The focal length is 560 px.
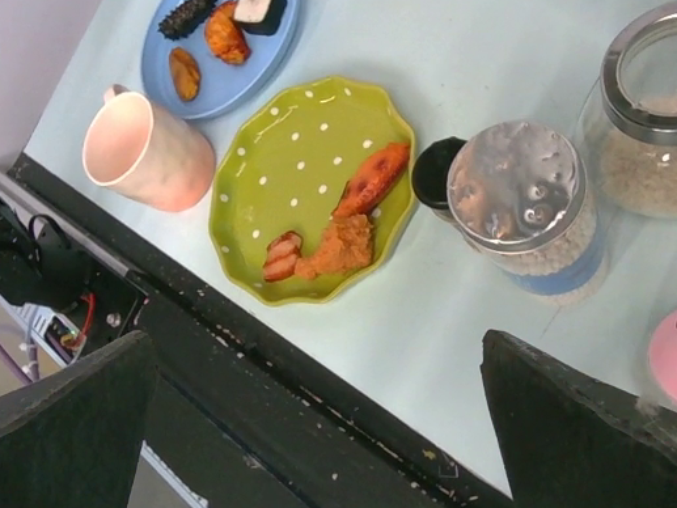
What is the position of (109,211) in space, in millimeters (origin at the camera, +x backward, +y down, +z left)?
(-611, -46, 252)

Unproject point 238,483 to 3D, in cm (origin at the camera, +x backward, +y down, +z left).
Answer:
(-43.5, 18.2, 7.9)

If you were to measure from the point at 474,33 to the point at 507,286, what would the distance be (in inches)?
8.00

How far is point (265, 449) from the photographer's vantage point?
43.4 centimetres

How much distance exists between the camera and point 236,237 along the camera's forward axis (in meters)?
0.49

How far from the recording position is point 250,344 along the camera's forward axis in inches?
19.26

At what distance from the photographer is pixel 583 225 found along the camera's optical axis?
10.19 inches

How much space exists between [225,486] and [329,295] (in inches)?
7.01

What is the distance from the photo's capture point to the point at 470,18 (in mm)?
451

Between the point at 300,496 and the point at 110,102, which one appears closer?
the point at 300,496

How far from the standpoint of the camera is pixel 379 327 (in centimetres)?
42.0

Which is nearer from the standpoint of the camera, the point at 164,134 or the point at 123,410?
the point at 123,410

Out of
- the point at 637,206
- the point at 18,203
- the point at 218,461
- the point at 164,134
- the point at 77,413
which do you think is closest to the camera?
the point at 77,413

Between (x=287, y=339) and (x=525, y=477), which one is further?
(x=287, y=339)

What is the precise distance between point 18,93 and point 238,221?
18.64 inches

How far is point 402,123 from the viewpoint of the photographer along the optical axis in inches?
16.84

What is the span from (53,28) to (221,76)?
358 mm

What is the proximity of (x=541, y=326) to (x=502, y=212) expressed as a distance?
0.15 m

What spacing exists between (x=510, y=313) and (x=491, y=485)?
112 millimetres

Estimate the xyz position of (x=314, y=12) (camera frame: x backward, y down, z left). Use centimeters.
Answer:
(-53.3, -22.5, 2.3)

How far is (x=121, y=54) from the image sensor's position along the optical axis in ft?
2.20

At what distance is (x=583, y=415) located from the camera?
0.302 ft

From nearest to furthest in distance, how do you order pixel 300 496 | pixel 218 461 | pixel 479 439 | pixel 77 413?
1. pixel 77 413
2. pixel 479 439
3. pixel 300 496
4. pixel 218 461
